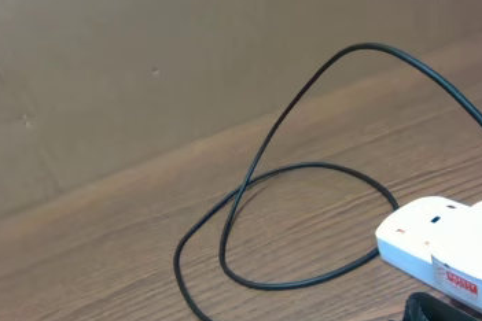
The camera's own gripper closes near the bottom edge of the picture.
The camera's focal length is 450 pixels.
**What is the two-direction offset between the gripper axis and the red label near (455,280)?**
15.5 cm to the right and 10.4 cm down

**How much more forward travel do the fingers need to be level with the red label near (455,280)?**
13.1 cm

